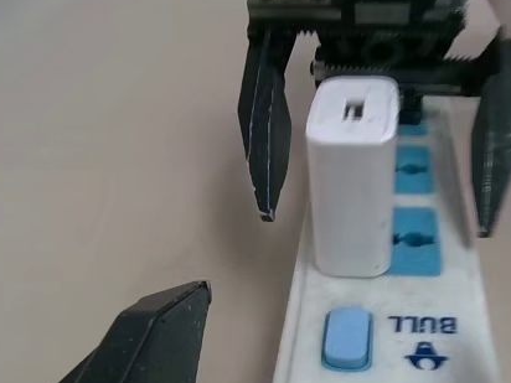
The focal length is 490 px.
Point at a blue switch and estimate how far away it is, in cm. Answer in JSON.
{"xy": [346, 337], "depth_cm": 12.4}
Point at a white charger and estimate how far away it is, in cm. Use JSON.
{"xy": [349, 187], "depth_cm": 11.9}
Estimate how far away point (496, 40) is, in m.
0.164
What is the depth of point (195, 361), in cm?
9.8
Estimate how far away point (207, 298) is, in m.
0.109
